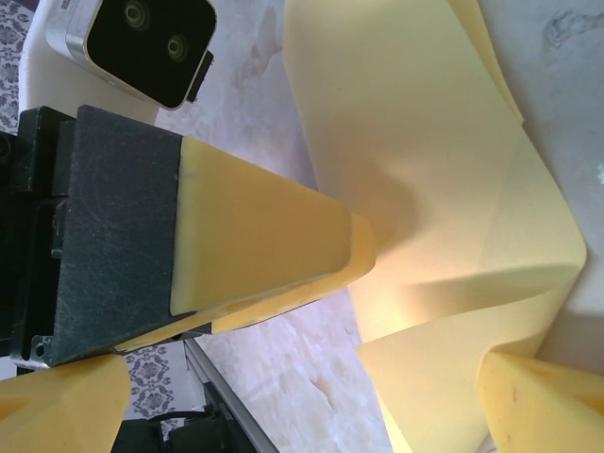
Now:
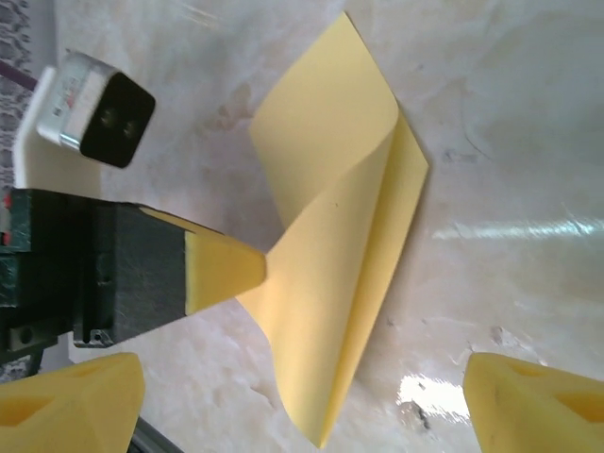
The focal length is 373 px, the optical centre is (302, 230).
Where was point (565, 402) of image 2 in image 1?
on the gripper
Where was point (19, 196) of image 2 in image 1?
moved
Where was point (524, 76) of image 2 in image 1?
out of view
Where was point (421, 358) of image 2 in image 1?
hidden
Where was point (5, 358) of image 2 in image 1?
moved
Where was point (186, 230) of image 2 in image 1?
moved
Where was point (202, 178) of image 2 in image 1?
[247, 139]
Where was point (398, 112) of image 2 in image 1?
out of view
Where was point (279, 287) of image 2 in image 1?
moved
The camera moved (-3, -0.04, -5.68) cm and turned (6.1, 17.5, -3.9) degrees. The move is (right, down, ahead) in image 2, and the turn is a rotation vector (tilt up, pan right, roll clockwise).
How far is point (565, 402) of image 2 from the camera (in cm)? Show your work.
Same point in image 1: it moves with the camera, so can't triangulate
Depth by eye ≈ 6.9 cm
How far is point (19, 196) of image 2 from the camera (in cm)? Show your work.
Same point in image 1: it moved, so can't triangulate
Depth by eye ≈ 12.8 cm
